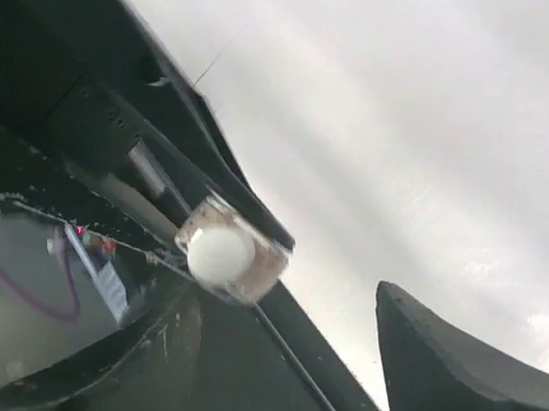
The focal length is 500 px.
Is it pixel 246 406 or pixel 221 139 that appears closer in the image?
pixel 221 139

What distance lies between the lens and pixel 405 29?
1.362 ft

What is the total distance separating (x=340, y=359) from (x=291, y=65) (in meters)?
0.264

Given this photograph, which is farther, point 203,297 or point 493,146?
point 203,297

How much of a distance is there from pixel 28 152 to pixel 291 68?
0.349 metres

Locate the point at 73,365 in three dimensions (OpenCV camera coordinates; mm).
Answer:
(-35, 28, 86)

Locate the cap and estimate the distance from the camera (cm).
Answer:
(221, 253), 16.0 cm

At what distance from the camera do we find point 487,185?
1.202ft

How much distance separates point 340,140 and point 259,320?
173 millimetres

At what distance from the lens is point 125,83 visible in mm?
145

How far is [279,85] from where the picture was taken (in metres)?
0.464

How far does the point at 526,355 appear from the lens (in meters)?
0.336

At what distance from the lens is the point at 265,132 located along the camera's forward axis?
46.3cm

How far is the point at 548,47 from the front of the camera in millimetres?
362

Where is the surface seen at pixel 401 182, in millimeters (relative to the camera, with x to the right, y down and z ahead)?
(102, -18, 397)

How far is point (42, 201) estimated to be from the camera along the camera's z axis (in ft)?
0.487

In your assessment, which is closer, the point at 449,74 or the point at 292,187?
the point at 449,74

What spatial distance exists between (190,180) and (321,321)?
275 millimetres
